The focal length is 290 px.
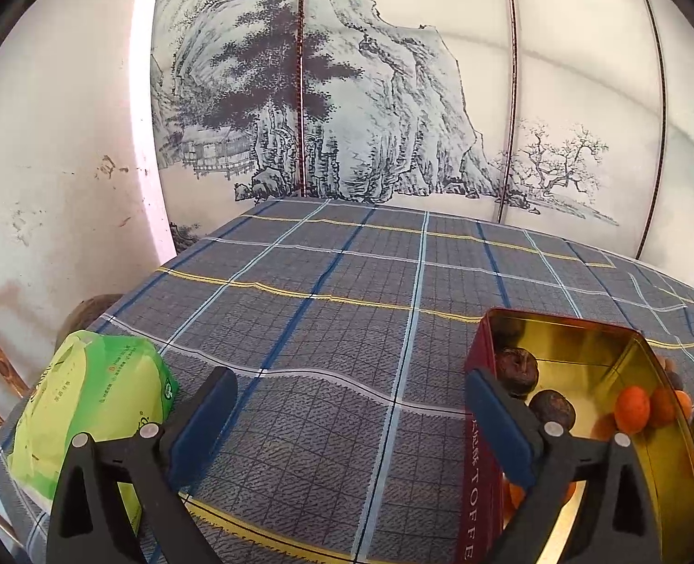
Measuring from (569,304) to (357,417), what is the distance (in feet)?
0.986

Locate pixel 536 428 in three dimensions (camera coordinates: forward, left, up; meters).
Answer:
(0.065, -0.058, -0.045)

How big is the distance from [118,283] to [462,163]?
3.450ft

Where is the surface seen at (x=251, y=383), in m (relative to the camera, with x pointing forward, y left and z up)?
(0.190, 0.070, -0.074)

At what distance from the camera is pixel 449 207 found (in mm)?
645

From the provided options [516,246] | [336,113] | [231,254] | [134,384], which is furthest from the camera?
[336,113]

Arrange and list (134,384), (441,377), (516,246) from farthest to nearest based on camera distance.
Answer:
(516,246) > (441,377) > (134,384)

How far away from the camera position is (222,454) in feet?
0.429

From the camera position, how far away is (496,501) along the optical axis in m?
0.080

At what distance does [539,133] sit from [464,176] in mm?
231

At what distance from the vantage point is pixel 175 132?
633 millimetres

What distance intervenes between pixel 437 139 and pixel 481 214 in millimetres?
211

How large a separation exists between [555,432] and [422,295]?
234mm

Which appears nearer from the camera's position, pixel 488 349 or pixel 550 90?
pixel 488 349

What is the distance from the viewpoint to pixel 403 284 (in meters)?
0.313

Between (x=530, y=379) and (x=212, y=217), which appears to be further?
(x=212, y=217)

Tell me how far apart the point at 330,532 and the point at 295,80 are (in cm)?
74.6

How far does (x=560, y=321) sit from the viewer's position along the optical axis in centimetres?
18.0

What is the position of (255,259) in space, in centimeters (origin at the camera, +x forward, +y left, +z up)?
(36.3, 12.1, 2.9)

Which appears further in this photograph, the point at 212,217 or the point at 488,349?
the point at 212,217

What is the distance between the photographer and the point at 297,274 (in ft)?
1.082

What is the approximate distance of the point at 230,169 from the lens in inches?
26.85

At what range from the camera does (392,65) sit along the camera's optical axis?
0.493 m
